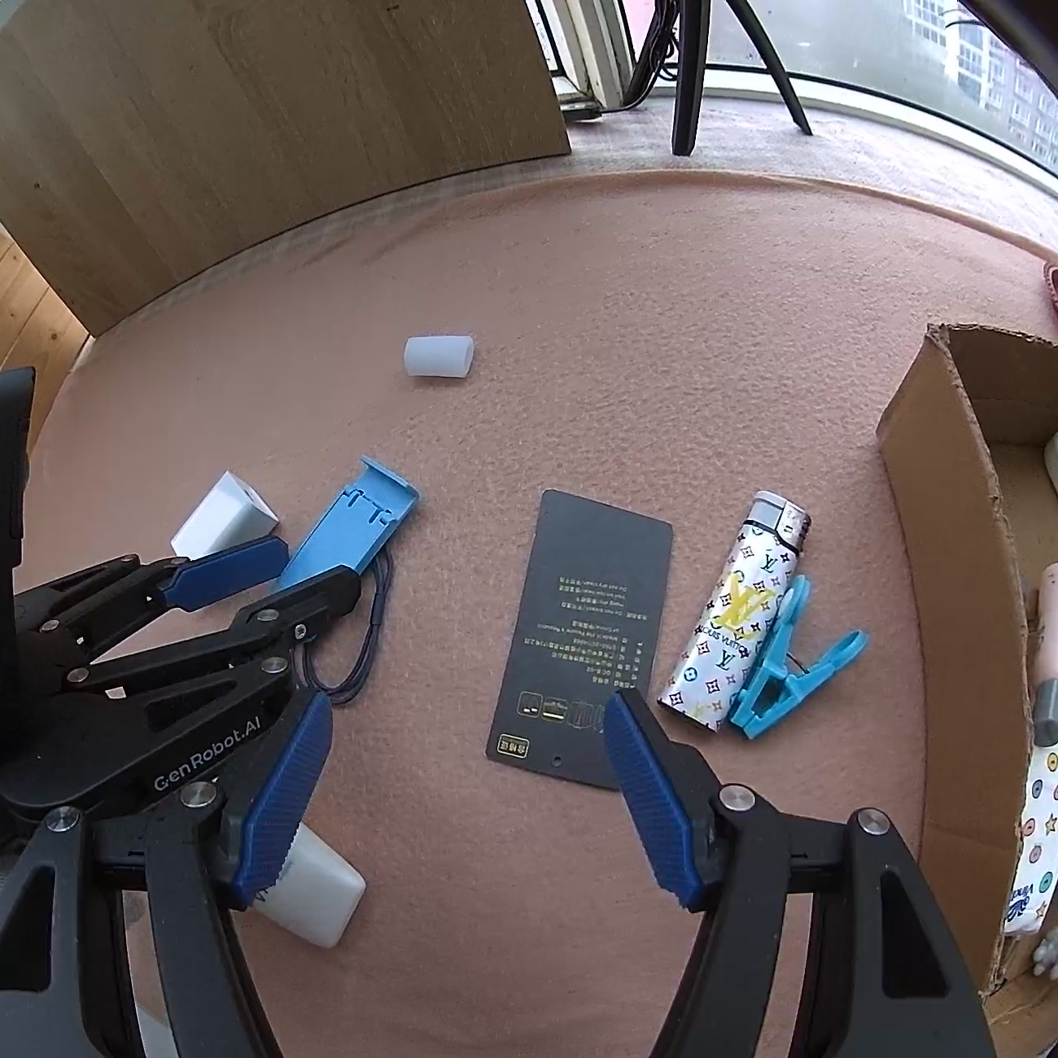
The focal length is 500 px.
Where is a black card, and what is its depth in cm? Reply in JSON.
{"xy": [582, 640], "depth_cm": 16.5}
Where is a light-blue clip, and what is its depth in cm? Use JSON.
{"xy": [787, 682], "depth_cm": 12.6}
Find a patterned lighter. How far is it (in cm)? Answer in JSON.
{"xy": [741, 615], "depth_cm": 14.0}
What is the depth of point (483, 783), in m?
0.160
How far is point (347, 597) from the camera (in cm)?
18.5
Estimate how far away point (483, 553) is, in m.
0.187
